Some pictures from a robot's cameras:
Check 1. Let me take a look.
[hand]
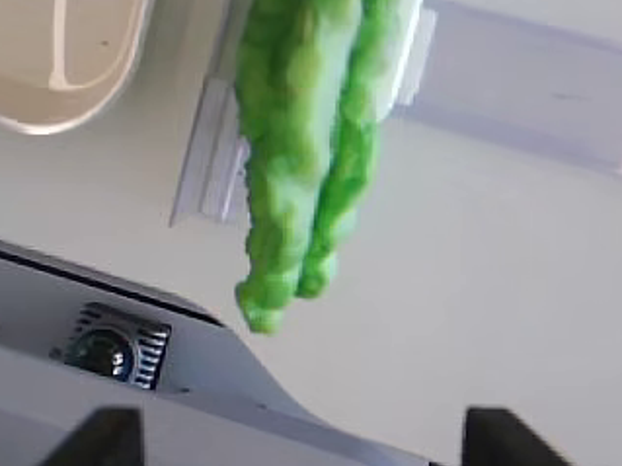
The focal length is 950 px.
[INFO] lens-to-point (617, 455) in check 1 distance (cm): 27.9
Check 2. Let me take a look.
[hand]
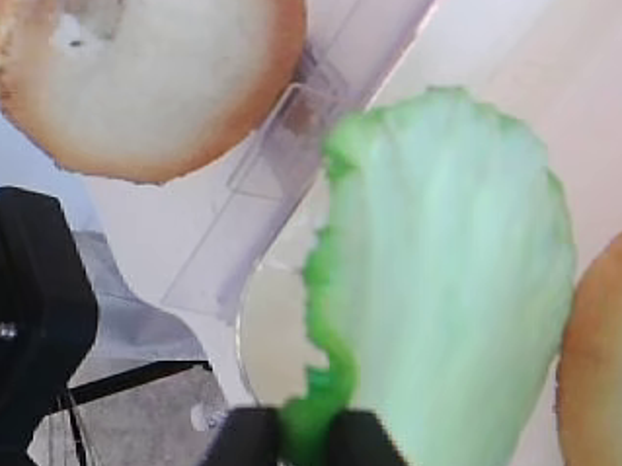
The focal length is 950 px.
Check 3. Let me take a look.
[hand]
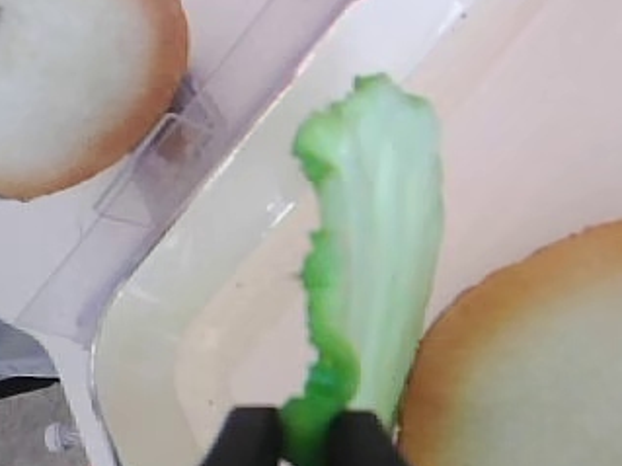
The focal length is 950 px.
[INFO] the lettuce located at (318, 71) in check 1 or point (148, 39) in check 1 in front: lettuce located at (318, 71) in check 1
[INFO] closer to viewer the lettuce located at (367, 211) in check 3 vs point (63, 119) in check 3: lettuce located at (367, 211) in check 3
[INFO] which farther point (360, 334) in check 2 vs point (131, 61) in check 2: point (131, 61) in check 2
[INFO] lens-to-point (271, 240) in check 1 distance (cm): 16.2
